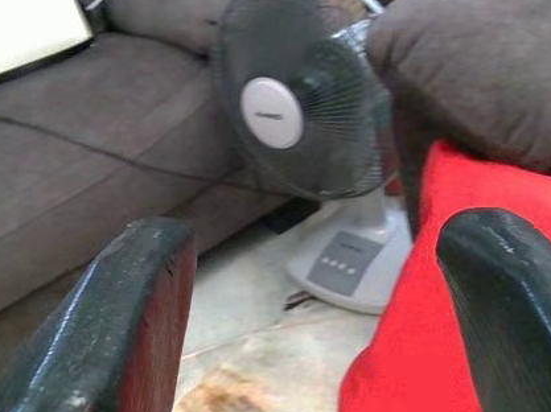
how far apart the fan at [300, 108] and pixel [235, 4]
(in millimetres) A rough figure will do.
189 millimeters
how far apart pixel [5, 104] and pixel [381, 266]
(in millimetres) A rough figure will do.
671 millimeters
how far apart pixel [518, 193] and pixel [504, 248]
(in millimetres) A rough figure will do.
352 millimeters
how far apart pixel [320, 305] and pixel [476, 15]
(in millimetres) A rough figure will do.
638 millimeters
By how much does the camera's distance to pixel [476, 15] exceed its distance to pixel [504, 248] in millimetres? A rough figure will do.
345 millimeters
